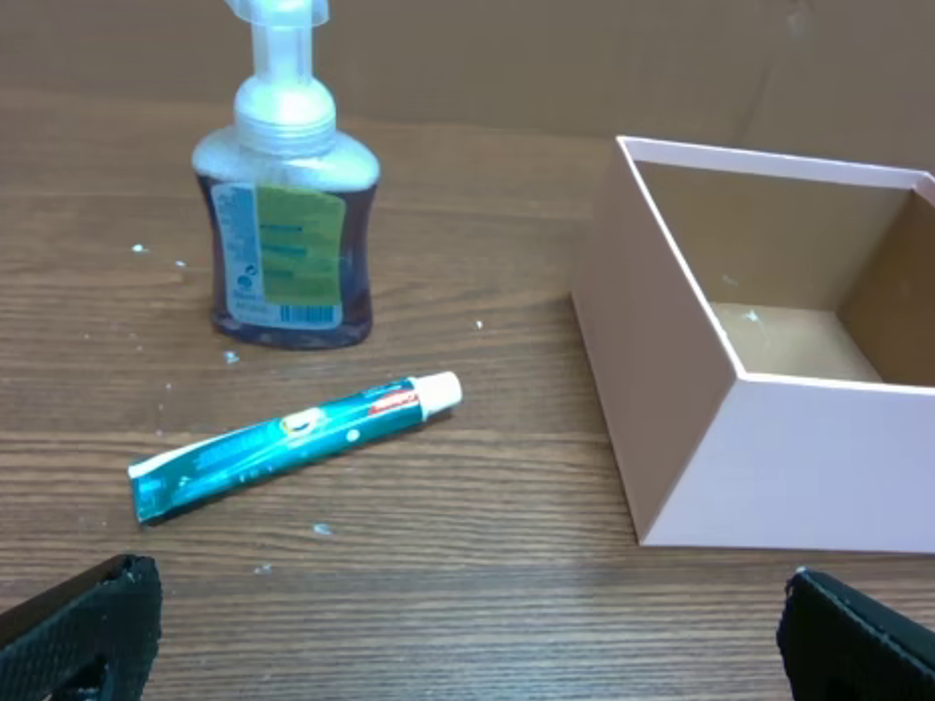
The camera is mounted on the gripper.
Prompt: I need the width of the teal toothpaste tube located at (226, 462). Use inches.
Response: 0.9 inches

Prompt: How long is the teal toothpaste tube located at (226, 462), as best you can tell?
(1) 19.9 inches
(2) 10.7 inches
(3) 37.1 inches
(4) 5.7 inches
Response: 4

